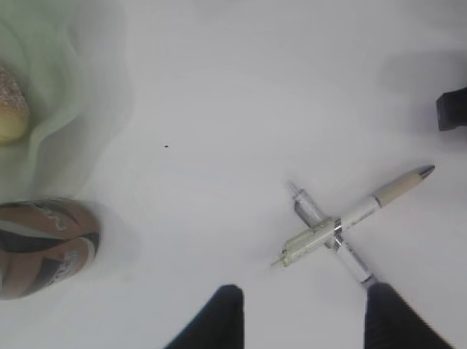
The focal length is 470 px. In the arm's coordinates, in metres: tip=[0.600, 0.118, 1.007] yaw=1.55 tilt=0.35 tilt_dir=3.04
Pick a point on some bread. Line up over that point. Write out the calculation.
Bread: at (7, 106)
Where the gripper would land: (290, 229)
Offset right in the image: about -0.186 m
Offset up in the image: about 0.085 m
Image right, in the arm's axes = (cos(yaw), sin(yaw)) = (cos(1.55), sin(1.55)) = (0.021, 1.000)
Image up, in the arm's axes = (-sin(yaw), cos(yaw)) = (-1.000, 0.021)
Move = offset right * image right + offset up * image up = -0.186 * (0.021, 1.000) + 0.085 * (-1.000, 0.021) = (-0.089, -0.184) m
New position = tip + move = (0.600, 0.118) + (-0.089, -0.184) = (0.511, -0.066) m
Distance to move = sqrt((-0.089)^2 + (-0.184)^2) = 0.204 m
Lined up to begin with (within 0.02 m)? 0.204 >= 0.02, so no
